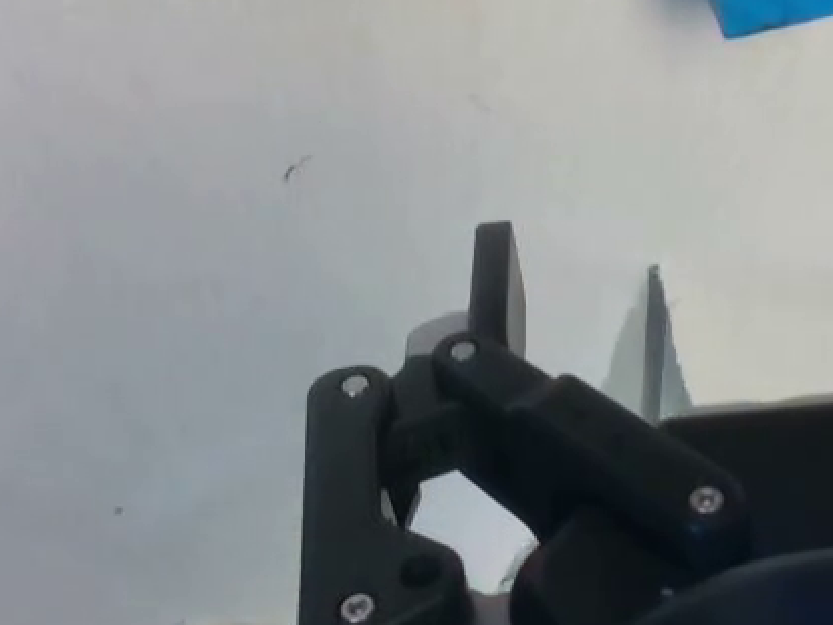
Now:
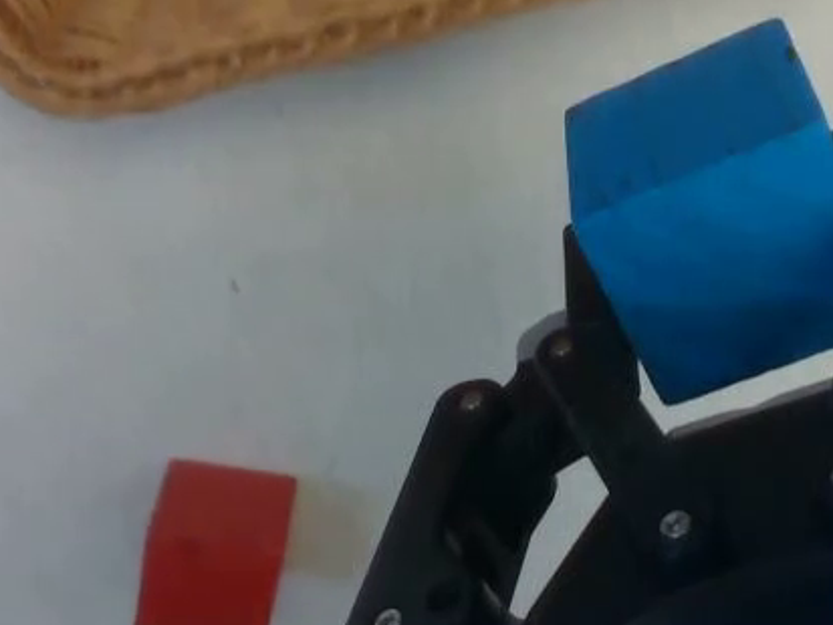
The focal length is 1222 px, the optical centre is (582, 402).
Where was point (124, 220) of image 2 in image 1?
out of view
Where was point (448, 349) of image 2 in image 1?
out of view
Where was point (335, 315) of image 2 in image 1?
out of view
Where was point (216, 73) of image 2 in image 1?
out of view
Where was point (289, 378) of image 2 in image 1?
out of view
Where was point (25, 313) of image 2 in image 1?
out of view
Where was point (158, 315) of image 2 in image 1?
out of view
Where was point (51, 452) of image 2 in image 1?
out of view
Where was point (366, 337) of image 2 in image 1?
out of view
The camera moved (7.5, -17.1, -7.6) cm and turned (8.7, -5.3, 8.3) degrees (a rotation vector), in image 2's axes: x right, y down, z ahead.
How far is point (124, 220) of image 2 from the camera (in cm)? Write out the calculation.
Same point in image 1: out of view, so can't triangulate
Depth by eye ≈ 44.0 cm
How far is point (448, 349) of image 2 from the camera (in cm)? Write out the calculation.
Same point in image 1: out of view, so can't triangulate
Depth by eye ≈ 47.9 cm
